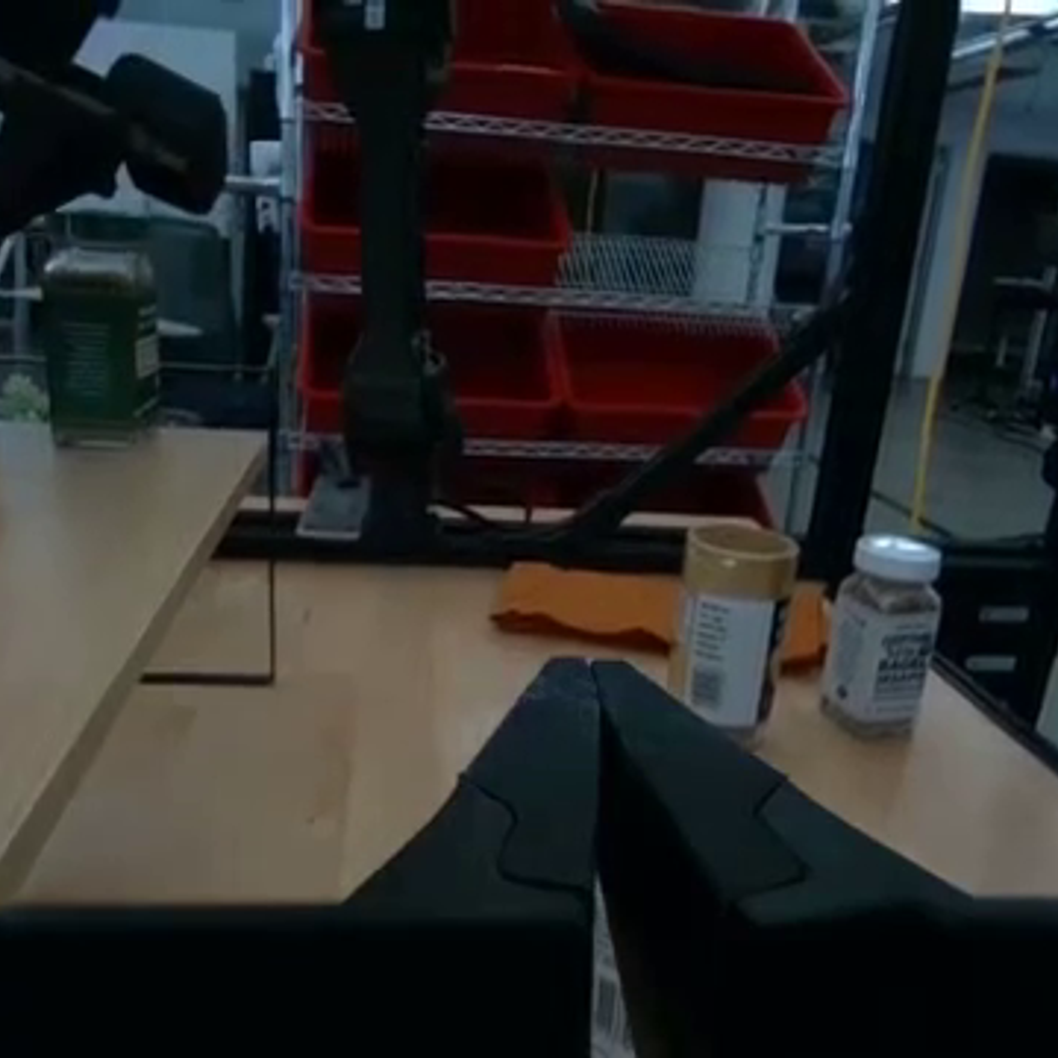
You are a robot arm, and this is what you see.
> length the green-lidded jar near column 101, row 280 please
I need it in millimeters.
Roughly 103 millimeters at its longest.
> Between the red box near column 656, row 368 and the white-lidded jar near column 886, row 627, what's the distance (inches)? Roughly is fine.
My estimate is 77 inches.
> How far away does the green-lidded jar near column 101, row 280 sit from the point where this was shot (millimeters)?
Roughly 427 millimeters from the viewpoint.
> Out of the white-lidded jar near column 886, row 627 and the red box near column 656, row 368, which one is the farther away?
The red box, it's more distant.
